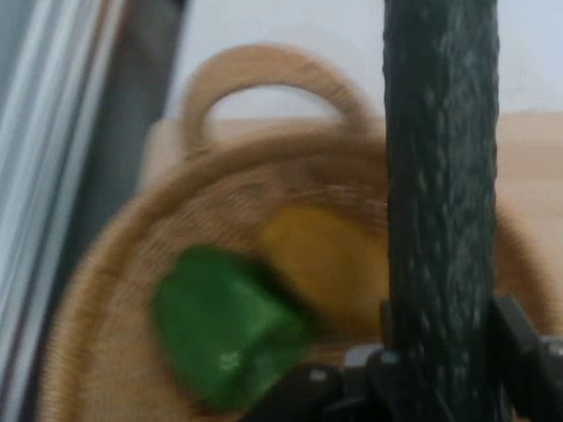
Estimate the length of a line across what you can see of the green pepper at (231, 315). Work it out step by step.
Actual size ≈ 7.4 cm
Opposite edges: (174, 370), (269, 280)
Apparent size = √((269 − 174)² + (370 − 280)²) = 131 px
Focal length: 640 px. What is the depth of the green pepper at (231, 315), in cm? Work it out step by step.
Depth = focal length × actual size / apparent size = 640 × 7.4 / 131 = 36.2 cm
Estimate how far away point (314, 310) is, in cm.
35.8
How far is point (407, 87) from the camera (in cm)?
16.7
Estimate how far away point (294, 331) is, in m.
0.365
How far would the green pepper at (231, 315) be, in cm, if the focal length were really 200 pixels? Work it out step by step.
Depth = focal length × actual size / apparent size = 200 × 7.4 / 131 = 11.3 cm
